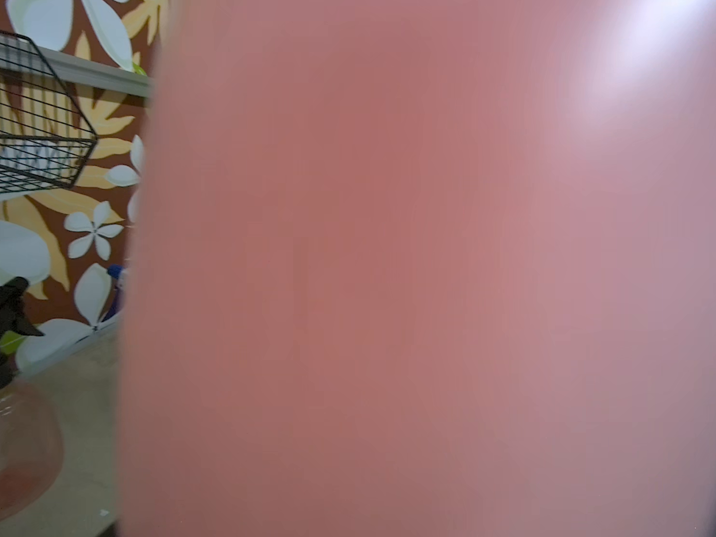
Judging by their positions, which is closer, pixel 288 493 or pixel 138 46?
pixel 288 493

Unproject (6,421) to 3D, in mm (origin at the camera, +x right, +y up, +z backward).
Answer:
(-313, -127, -301)

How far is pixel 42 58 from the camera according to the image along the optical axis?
1.242 ft

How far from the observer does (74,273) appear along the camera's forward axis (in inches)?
21.02

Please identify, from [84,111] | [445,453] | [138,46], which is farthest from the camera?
[138,46]

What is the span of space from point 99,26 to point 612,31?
0.652 meters

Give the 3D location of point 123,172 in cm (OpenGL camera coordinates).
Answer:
(-40.6, 15.8, -57.2)

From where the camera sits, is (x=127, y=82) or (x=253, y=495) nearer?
(x=253, y=495)

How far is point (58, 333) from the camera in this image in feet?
1.743

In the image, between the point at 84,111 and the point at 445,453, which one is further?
the point at 84,111

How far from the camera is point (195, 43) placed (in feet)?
0.201

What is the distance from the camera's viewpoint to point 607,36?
57 mm

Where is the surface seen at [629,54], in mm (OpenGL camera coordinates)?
(52, 38, -59)

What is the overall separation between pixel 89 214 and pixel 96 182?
4.9 cm

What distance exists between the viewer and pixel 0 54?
0.354 metres

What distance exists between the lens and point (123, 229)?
60.0cm

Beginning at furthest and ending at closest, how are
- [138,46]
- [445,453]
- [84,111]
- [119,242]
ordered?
[119,242]
[138,46]
[84,111]
[445,453]

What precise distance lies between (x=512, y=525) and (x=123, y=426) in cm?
7.5

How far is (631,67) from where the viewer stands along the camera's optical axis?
0.059 metres

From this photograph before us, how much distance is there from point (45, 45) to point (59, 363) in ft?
1.329

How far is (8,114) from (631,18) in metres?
0.582

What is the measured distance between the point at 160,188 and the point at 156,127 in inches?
0.46

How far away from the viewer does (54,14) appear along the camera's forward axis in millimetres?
414
